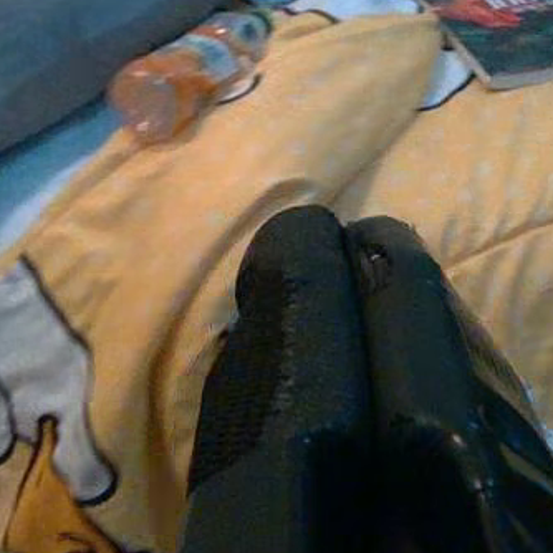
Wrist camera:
Prompt: How wide does the hand have to open to take the bottle?
Response: The bottle: about 5.2 cm.

Prompt: If you stretched a string from the bottle at 169,86 straight to the grey fabric at 4,28, how long would it be?
Response: approx 13.9 cm

Prompt: Depth to the bottle, please.
Response: 45.5 cm, roughly.

